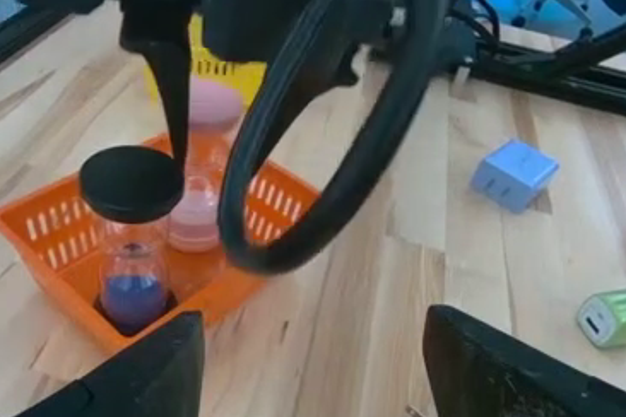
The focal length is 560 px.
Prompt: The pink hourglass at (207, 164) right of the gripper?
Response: no

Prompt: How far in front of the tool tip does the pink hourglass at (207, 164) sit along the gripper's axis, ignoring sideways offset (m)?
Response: 0.227m

